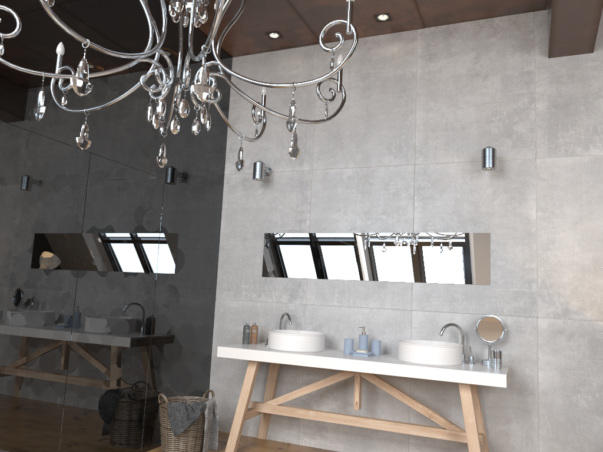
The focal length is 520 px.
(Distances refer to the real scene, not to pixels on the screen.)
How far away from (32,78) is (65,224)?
84 cm

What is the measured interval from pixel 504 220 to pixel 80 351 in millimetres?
2991

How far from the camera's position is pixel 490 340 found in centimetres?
360

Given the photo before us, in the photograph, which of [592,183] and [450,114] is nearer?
[592,183]

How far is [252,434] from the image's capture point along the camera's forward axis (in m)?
4.30

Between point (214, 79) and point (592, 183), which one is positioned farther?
point (592, 183)

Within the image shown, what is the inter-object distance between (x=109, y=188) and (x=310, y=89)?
1.98 meters

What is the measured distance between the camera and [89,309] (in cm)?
328

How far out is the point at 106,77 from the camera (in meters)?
3.43

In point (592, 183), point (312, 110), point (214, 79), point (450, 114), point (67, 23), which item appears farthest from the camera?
point (312, 110)

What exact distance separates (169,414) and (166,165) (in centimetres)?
182

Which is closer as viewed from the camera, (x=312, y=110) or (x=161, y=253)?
(x=161, y=253)

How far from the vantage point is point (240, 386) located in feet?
14.5

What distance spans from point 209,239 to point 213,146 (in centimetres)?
82

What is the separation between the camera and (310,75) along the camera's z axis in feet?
15.0

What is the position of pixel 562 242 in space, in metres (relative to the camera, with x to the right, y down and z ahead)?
(1.80, 0.12, 3.61)

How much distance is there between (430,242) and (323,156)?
1.16 metres

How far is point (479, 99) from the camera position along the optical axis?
13.0 feet

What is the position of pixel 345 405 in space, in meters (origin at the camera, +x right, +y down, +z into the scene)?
(0.34, 1.39, 4.03)

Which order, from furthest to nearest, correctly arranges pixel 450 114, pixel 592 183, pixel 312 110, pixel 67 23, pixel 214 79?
1. pixel 312 110
2. pixel 450 114
3. pixel 592 183
4. pixel 67 23
5. pixel 214 79

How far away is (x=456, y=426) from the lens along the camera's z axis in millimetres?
3454

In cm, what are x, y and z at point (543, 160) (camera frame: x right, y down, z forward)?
(173, -46, 373)

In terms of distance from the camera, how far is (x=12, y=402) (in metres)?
2.78
